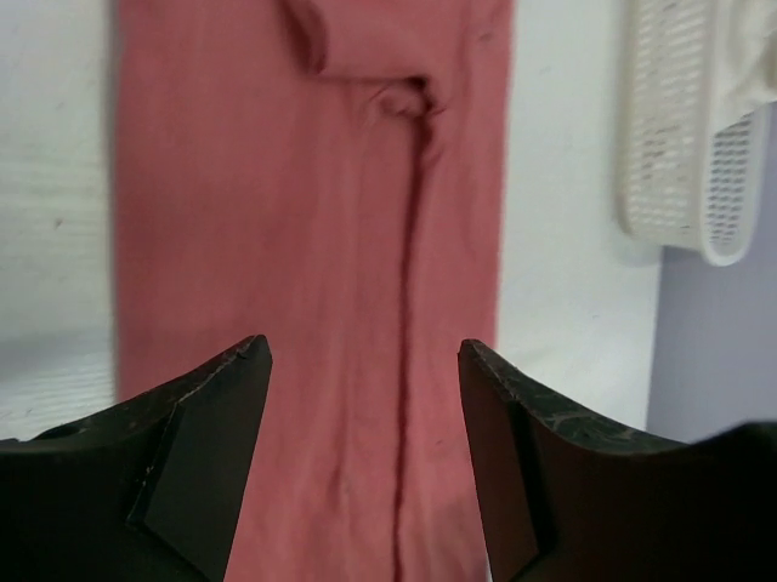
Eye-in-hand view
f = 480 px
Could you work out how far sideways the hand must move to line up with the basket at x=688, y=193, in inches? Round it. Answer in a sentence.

Laterally, the basket at x=688, y=193 lies away from the gripper tips by 12 in to the right.

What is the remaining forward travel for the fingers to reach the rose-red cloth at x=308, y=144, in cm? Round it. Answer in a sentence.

The approach-axis offset between the TCP and the rose-red cloth at x=308, y=144 is 14 cm.

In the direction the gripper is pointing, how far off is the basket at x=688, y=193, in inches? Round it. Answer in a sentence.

Projected onto the approach axis, the distance from the fingertips to the basket at x=688, y=193 comes to 11 in.

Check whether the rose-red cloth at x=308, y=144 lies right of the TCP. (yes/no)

No.

